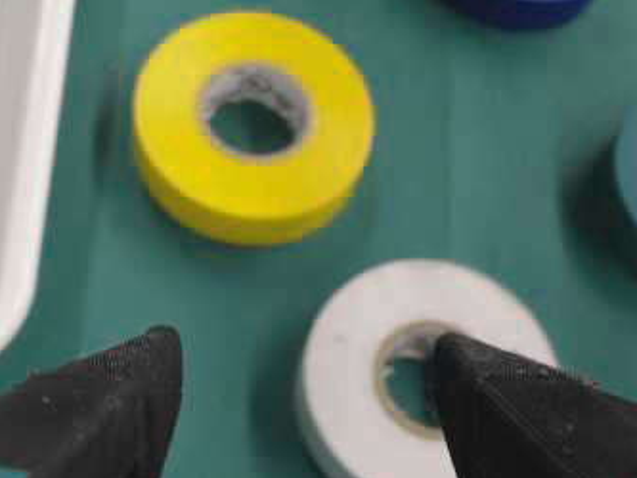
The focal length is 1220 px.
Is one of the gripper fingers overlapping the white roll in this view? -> Yes, the right one.
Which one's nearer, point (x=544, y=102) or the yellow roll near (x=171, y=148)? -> The yellow roll near (x=171, y=148)
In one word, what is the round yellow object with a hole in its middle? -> Tape
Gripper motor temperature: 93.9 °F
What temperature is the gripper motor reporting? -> 93.9 °F
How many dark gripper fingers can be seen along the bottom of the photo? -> There are two dark gripper fingers.
